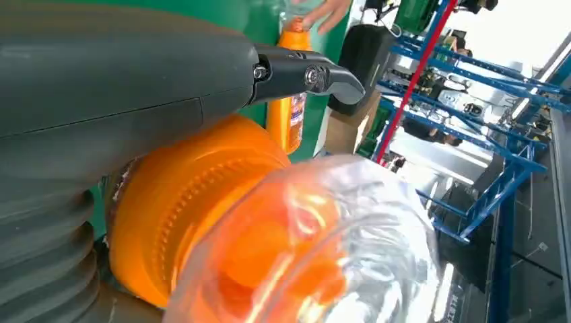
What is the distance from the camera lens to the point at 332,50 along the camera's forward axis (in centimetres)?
70.6
